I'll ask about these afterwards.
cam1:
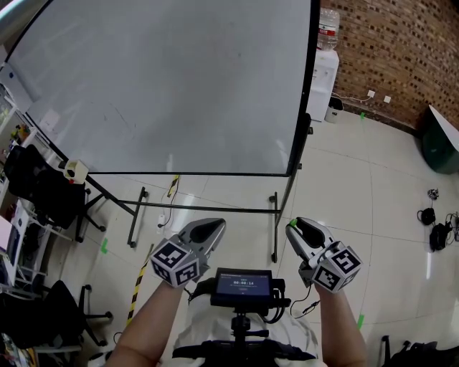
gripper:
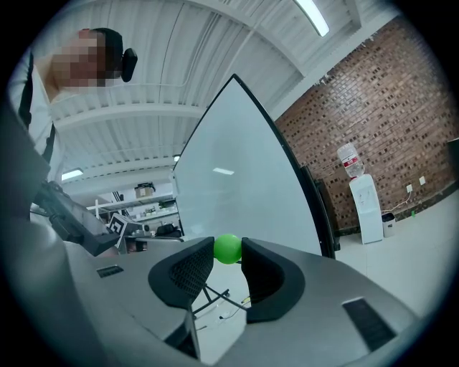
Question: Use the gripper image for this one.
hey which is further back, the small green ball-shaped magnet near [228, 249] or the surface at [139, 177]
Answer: the surface at [139, 177]

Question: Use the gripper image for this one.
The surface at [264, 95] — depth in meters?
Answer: roughly 1.761 m

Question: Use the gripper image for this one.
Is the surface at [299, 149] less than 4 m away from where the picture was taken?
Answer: yep

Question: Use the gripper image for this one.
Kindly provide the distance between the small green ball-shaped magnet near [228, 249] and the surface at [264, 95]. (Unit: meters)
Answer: roughly 2.542 m

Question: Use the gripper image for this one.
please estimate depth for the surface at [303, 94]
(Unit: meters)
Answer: roughly 1.446 m

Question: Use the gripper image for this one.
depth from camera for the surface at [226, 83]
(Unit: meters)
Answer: roughly 0.471 m

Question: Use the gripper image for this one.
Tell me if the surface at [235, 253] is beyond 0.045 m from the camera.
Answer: yep

